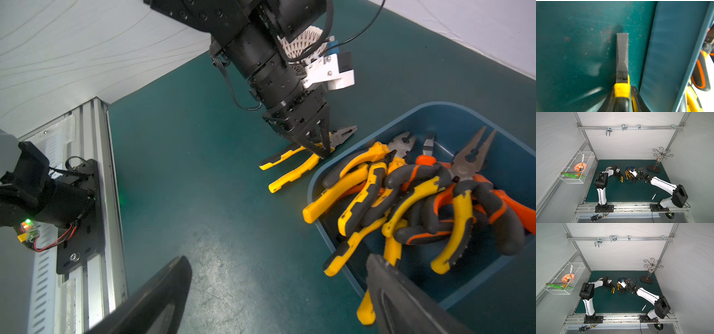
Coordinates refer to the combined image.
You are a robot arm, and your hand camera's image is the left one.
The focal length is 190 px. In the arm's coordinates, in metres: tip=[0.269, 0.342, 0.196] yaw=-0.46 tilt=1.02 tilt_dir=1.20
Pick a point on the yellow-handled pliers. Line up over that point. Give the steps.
Yellow-handled pliers: pixel (290, 170)
Where the gripper would land: (294, 279)
Gap right in the picture ≈ 0.002 m
Gap up in the picture ≈ 0.152 m
Picture right, in the arm's axes = (cos(yaw), sin(yaw)) = (cos(-0.46), sin(-0.46)) = (0.896, -0.444)
Picture up, in the arm's axes = (-sin(yaw), cos(yaw)) = (0.444, 0.896)
Move = gap right * picture right + gap up * picture up = 0.002 * (0.896, -0.444) + 0.152 * (0.444, 0.896) = (0.069, 0.135) m
Goal = tip + move = (0.269, 0.342) + (0.069, 0.135) = (0.338, 0.477) m
Distance to move = sqrt(0.069^2 + 0.135^2) = 0.152 m
Already lined up (within 0.02 m)? 0.152 >= 0.02, so no
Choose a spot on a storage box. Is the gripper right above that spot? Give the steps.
Storage box: pixel (435, 115)
Where the gripper would land: (294, 279)
Gap right in the picture ≈ 0.205 m
Gap up in the picture ≈ 0.183 m
Picture right, in the arm's axes = (cos(yaw), sin(yaw)) = (cos(-0.46), sin(-0.46)) = (0.896, -0.444)
Picture up, in the arm's axes = (-sin(yaw), cos(yaw)) = (0.444, 0.896)
Move = gap right * picture right + gap up * picture up = 0.205 * (0.896, -0.444) + 0.183 * (0.444, 0.896) = (0.265, 0.073) m
Goal = tip + move = (0.269, 0.342) + (0.265, 0.073) = (0.534, 0.415) m
Distance to move = sqrt(0.265^2 + 0.073^2) = 0.275 m
Lined up (within 0.02 m)? 0.275 >= 0.02, so no
